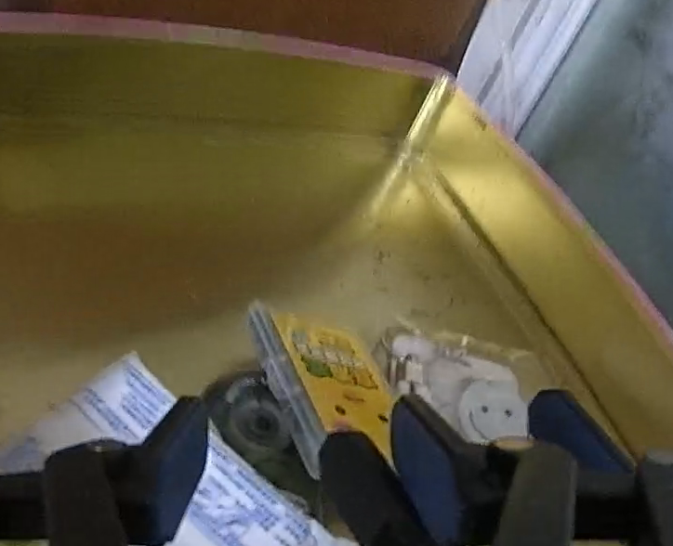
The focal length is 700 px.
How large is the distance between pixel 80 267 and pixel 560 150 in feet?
1.238

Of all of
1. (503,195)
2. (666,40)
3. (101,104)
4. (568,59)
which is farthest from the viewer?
(568,59)

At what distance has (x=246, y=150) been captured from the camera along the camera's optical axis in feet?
1.292

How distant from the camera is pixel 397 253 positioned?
37.8 centimetres

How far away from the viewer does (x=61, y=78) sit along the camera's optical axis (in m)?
0.317

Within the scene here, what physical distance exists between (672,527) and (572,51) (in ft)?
1.580

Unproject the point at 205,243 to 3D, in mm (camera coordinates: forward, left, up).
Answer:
(327, 62, 14)

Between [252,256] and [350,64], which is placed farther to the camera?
[350,64]

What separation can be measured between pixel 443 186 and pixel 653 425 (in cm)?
20.0

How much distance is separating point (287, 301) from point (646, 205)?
0.288m

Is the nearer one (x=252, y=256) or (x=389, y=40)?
(x=252, y=256)

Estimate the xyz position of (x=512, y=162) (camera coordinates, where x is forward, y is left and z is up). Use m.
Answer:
(0.379, -0.099, 0.061)

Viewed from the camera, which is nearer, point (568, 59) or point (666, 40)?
point (666, 40)

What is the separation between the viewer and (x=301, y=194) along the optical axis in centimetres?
38.8

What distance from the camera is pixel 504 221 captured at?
0.388 meters

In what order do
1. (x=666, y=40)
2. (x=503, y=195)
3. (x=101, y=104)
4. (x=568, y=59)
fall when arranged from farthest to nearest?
(x=568, y=59) > (x=666, y=40) > (x=503, y=195) > (x=101, y=104)

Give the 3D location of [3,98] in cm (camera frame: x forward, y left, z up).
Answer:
(30.9, 16.5, 8.6)

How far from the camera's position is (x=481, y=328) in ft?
1.161

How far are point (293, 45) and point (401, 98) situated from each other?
8.1 cm

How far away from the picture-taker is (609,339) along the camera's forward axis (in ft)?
1.072

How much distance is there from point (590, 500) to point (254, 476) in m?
0.127

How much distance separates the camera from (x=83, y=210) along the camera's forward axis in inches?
12.07

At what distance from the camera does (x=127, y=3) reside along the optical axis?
348 mm
